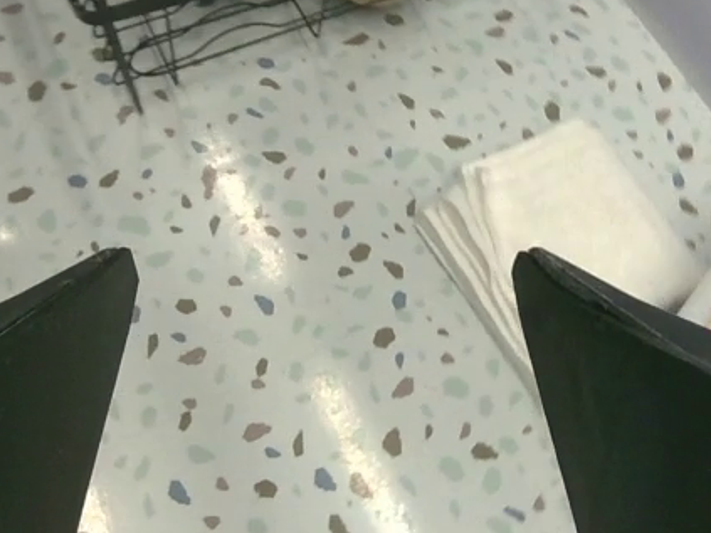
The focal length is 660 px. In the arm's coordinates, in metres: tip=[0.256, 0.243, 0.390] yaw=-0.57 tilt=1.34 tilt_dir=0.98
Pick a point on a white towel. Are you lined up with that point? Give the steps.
White towel: at (558, 190)
Spot straight below the gripper: (274, 436)
Gap right in the picture ~ 0.229 m
Gap up in the picture ~ 0.192 m
Picture right, in the arm's axes = (cos(yaw), sin(yaw)) = (cos(-0.57), sin(-0.57)) = (0.842, -0.540)
Picture up, in the arm's axes = (-sin(yaw), cos(yaw)) = (0.540, 0.842)
Move = gap right * picture right + gap up * picture up = 0.229 * (0.842, -0.540) + 0.192 * (0.540, 0.842) = (0.296, 0.038) m
Target = tip + move = (0.256, 0.243) + (0.296, 0.038) = (0.552, 0.281) m
Distance to move = sqrt(0.296**2 + 0.038**2) = 0.298 m
Lined up (within 0.02 m)? 0.298 >= 0.02, so no
